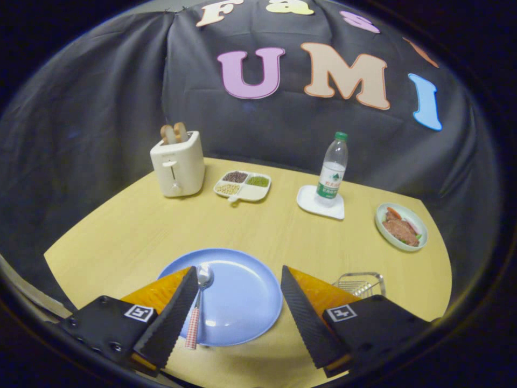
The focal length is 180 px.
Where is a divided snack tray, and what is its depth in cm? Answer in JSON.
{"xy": [238, 190], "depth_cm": 52.1}
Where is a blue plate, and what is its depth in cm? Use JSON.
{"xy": [240, 306], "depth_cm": 23.6}
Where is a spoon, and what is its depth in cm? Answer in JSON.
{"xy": [204, 272], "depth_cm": 28.6}
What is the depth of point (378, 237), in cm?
34.9
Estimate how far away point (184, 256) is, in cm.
29.8
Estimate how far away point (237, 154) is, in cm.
78.8
